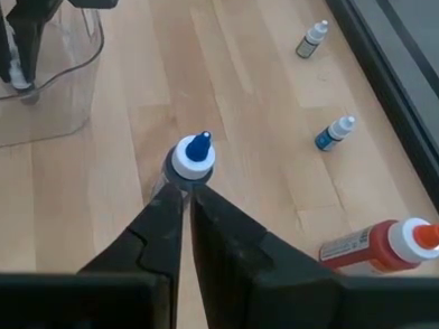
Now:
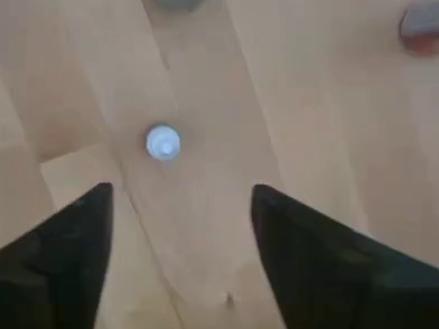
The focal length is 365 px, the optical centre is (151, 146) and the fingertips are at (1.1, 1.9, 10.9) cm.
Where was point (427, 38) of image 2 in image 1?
[333, 262]
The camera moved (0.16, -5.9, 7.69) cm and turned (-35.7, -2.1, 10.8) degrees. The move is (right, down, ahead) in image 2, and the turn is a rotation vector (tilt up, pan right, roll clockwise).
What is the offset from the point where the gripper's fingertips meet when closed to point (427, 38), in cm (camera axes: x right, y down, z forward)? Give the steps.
Match in image 1: (333, 262)
Lens distortion: small
Without the rotation = (333, 262) rotated by (35.7, 2.1, -10.8) degrees = (353, -12)
Parallax in x = 353 - 427 = -74 px
Pixels from centre = 353 - 151 = 202 px
Depth = (focal length · move right - pixels from centre · move ahead) / parallax = (365 · 0.16 - 202 · 7.69) / (-74) = (58.4 - 1553.38) / (-74) = -1494.98 / (-74) = 20.2 cm
Right of the camera ≈ 15.5 cm
Down from the camera ≈ -6.1 cm
From the fingertips = (right, down, depth) - fingertips = (15.5, -6.1, 20.2) - (1.1, 1.9, 10.9) = (14.4, -8.0, 9.3) cm
Would the fingertips close on that exact spot? no
